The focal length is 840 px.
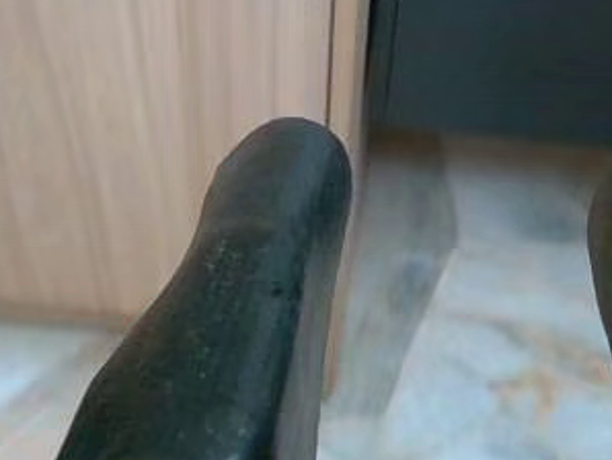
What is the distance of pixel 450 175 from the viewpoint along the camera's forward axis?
44.21 inches

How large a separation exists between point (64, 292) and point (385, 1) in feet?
1.29

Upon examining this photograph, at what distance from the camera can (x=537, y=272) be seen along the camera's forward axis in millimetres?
989

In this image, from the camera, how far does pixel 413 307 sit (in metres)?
0.95

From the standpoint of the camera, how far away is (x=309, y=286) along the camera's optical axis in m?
0.08

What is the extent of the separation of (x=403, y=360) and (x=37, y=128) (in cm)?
43.3

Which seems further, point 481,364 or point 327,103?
point 481,364

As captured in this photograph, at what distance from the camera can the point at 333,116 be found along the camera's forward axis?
2.064 feet

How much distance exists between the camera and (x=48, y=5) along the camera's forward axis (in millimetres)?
602

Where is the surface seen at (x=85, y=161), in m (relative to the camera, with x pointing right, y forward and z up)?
(-0.173, 0.693, 0.057)

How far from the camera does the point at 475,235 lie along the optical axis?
1.04 meters

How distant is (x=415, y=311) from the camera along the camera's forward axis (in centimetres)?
94.2

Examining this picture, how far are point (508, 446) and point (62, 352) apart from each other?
0.45 meters

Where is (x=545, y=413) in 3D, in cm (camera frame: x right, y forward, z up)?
(24.1, 84.2, -18.4)

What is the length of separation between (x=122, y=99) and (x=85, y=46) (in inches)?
1.91

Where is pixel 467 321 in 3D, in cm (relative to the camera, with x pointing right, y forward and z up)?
(18.0, 93.3, -10.0)

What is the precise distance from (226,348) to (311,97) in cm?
56.8

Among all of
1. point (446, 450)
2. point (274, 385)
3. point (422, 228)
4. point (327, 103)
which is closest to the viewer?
point (274, 385)

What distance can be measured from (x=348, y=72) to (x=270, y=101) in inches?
2.54

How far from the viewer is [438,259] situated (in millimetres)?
1005

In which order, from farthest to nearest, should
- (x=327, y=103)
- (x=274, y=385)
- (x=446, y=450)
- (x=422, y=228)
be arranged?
(x=422, y=228)
(x=446, y=450)
(x=327, y=103)
(x=274, y=385)

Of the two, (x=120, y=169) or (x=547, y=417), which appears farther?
(x=547, y=417)
